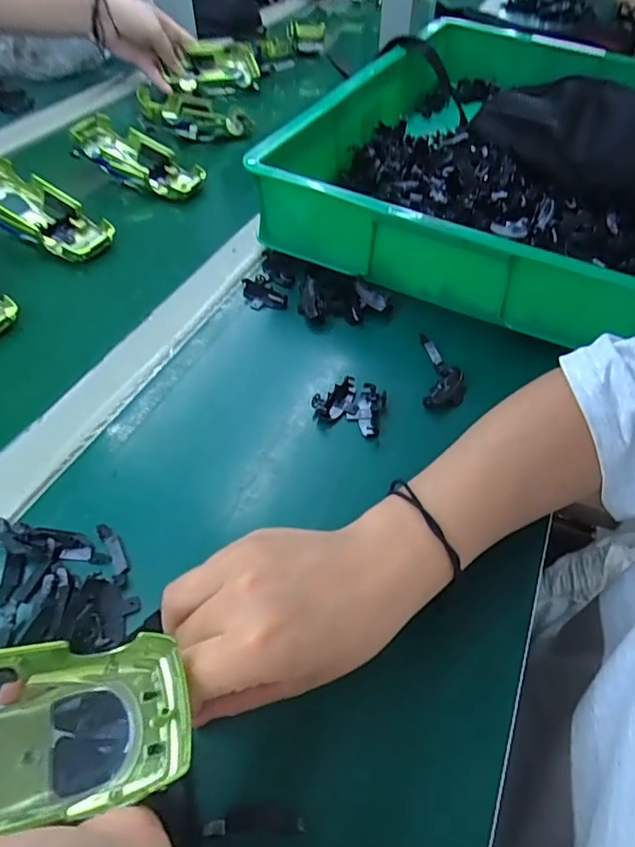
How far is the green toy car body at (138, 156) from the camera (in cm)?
56.3
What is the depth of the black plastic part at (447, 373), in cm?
41.8
